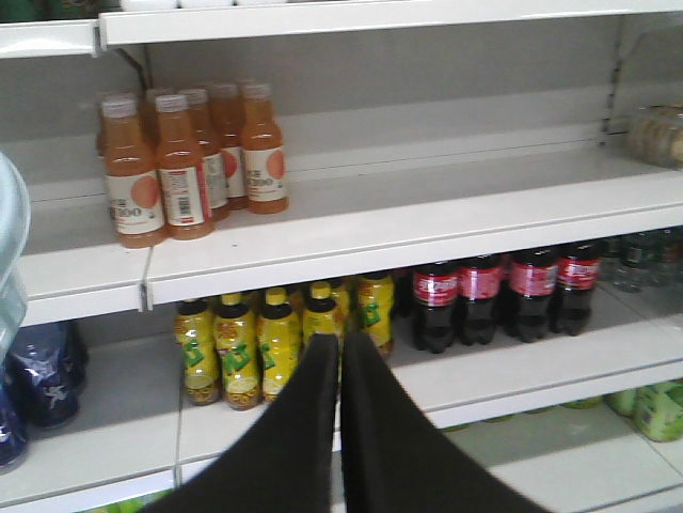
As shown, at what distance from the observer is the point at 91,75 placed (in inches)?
33.99

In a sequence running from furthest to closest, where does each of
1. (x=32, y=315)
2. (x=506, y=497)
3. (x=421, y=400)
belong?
(x=421, y=400)
(x=32, y=315)
(x=506, y=497)

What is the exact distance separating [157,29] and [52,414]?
625 millimetres

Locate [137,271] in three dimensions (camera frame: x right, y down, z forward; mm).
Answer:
(-263, 35, 684)

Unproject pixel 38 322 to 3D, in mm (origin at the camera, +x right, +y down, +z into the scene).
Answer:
(-356, 91, 630)

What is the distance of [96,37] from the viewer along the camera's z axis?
0.540 m

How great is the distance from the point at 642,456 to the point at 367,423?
1243 millimetres

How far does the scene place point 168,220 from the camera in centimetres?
75.9

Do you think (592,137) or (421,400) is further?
(592,137)

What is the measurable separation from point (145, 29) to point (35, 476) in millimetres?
640

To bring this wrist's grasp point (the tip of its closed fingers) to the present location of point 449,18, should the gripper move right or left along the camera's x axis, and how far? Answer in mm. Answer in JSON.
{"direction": "right", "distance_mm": 122}

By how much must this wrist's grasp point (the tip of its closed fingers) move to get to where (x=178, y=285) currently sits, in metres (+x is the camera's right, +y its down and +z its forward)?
(-0.205, 0.022, 0.547)

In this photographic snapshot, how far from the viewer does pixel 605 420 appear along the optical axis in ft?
3.877

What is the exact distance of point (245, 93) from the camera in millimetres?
799

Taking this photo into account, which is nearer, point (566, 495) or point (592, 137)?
point (566, 495)

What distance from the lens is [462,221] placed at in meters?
0.798

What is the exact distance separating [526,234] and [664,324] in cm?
51.7

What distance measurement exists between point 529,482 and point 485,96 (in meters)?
0.752

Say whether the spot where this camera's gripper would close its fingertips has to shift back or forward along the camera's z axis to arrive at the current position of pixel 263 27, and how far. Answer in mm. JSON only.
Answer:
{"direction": "forward", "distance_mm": 450}

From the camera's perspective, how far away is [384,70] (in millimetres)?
975

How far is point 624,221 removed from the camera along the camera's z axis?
809 millimetres

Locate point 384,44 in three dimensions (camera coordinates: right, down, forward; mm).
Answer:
(74, -358, 957)

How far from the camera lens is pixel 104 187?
0.917 meters

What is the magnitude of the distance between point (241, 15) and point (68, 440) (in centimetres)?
68.2

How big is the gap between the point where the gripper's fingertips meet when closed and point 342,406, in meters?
0.015

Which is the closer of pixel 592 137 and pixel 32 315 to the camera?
pixel 32 315

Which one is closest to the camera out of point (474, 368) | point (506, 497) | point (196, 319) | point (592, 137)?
point (506, 497)
